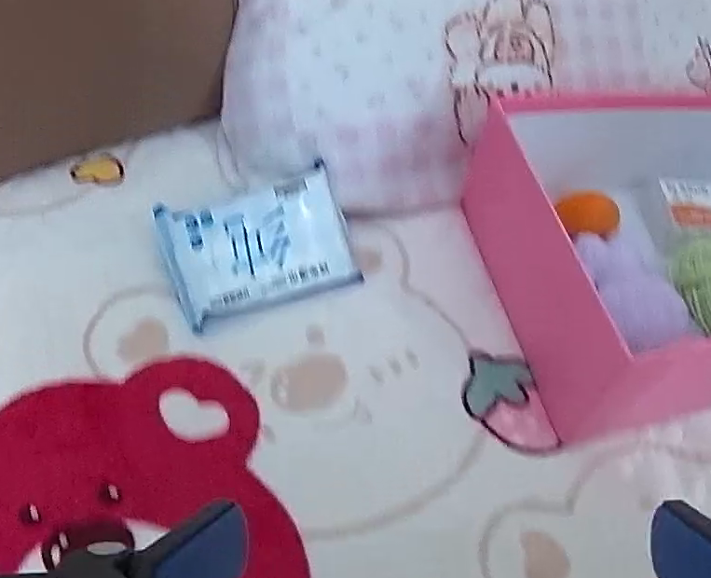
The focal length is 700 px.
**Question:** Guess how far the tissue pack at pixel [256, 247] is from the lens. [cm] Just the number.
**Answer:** 43.9

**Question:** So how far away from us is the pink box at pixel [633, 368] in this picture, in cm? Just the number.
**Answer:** 32.7

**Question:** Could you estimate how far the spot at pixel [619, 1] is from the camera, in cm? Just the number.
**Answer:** 50.0

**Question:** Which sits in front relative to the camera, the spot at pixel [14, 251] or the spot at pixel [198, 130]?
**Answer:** spot at pixel [14, 251]

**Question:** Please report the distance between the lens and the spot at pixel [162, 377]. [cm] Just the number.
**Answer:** 41.0

